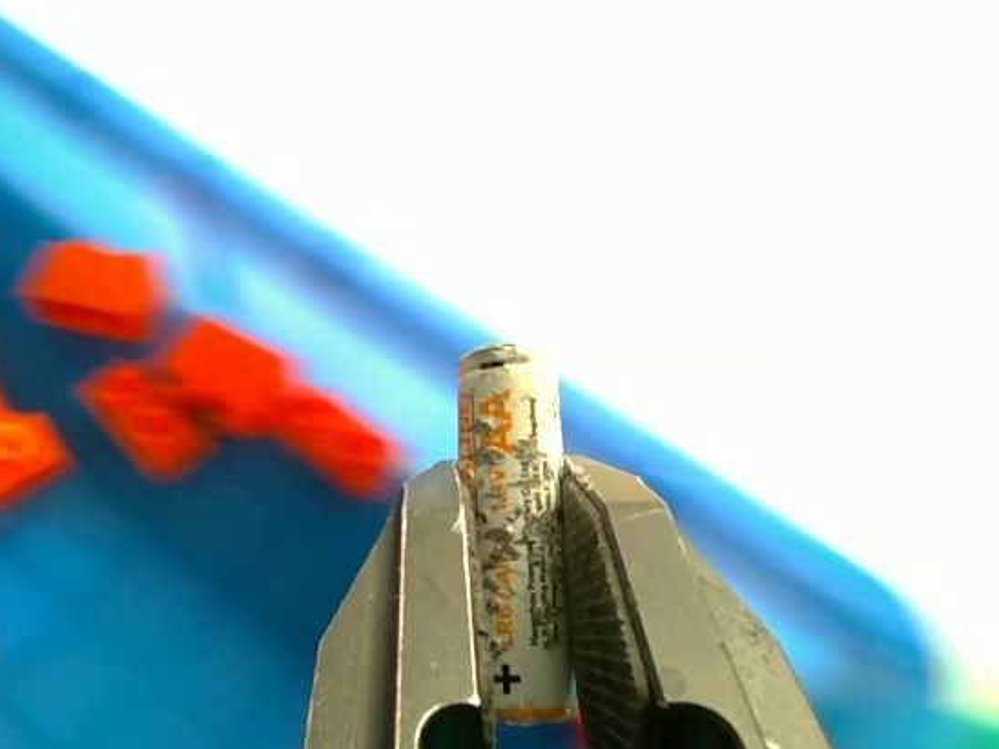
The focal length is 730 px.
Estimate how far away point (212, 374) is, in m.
0.192
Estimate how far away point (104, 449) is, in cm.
18.6
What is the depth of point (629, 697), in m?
0.062
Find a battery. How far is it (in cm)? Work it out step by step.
Pixel: (511, 421)
Edge pixels: (505, 344), (523, 723)
Apparent size = √((523 − 505)² + (723 − 344)²) = 379 px
Physical size ≈ 4.8 cm
Distance = focal length × physical size ÷ apparent size = 730 × 4.8 ÷ 379 = 9.2 cm
